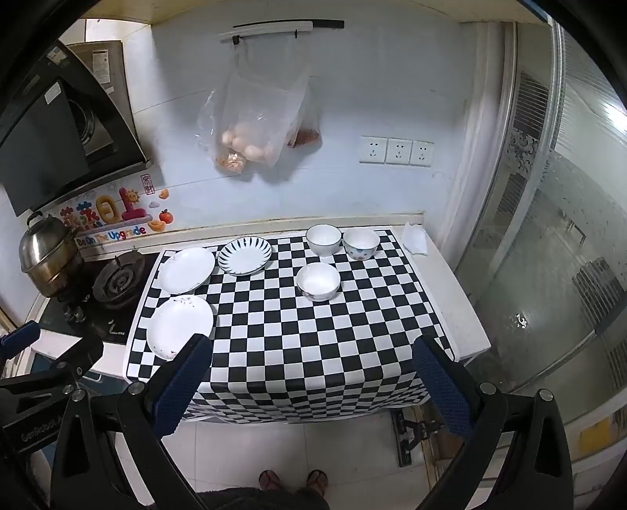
Can you tell how far the surface at <235, 158> is from the camera? Use a full sentence. Answer: By my estimate, the surface at <235, 158> is 60.8 centimeters from the camera.
i need the depth for the surface at <292, 292>
Use a full sentence. Answer: From where the picture was taken, the surface at <292, 292> is about 64.5 centimeters away.
What's the z-distance of the surface at <135, 376> from the camera? Use a full sentence. Answer: The z-distance from the camera to the surface at <135, 376> is 44.4 centimeters.
What's the z-distance of the surface at <318, 192> from the camera? Use a full sentence. Answer: The distance between the lens and the surface at <318, 192> is 75.8 centimeters.
What's the distance from my viewpoint to the surface at <342, 265>? Use a full sentence. Answer: The surface at <342, 265> sits 71.2 centimeters from the camera.
Range to the surface at <480, 132>? Use a full sentence. Answer: The range from the camera to the surface at <480, 132> is 53.4 centimeters.
